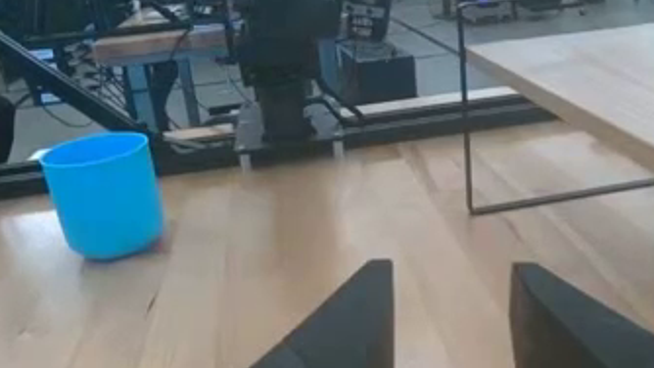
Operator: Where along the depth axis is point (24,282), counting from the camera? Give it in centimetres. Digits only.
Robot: 56.7
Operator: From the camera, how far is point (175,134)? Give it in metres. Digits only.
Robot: 0.853
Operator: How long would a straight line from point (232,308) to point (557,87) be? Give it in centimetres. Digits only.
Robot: 28.2
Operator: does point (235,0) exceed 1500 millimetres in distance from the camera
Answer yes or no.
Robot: No
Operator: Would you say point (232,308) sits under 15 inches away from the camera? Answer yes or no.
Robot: No
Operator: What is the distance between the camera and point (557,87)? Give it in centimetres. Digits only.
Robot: 40.3
